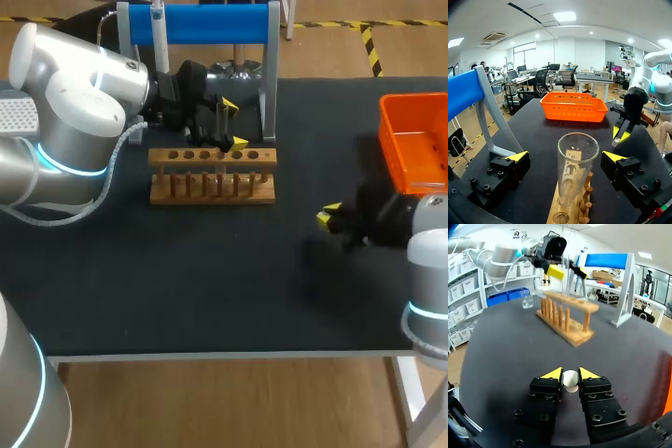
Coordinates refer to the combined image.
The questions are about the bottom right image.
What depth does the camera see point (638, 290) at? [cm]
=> approximately 371 cm
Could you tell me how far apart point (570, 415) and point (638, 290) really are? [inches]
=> approximately 244 in
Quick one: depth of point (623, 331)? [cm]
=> approximately 27 cm
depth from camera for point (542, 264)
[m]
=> approximately 0.19 m
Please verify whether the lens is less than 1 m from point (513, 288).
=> no
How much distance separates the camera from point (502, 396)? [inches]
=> approximately 5 in
